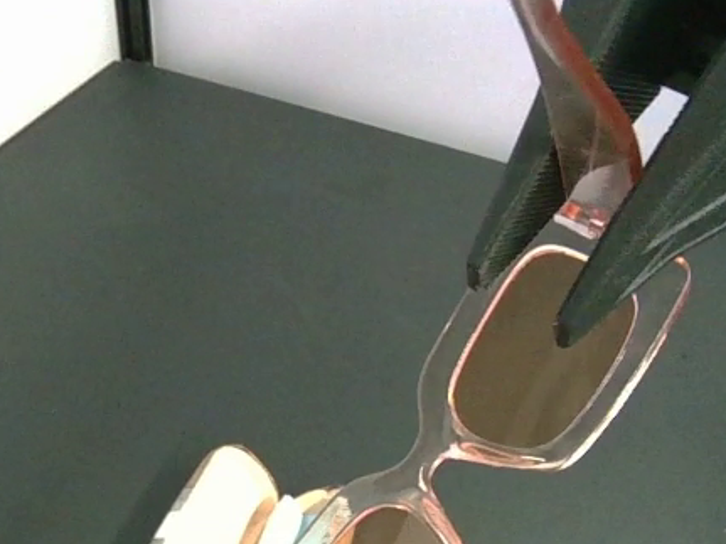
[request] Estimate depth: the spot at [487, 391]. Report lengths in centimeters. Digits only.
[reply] 18.3
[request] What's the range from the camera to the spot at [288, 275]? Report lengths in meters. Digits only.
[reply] 0.588
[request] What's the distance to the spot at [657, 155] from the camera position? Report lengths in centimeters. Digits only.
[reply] 14.6
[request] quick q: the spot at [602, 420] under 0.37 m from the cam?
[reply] yes
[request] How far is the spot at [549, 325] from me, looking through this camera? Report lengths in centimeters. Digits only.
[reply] 18.0
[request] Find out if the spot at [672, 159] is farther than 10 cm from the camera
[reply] yes
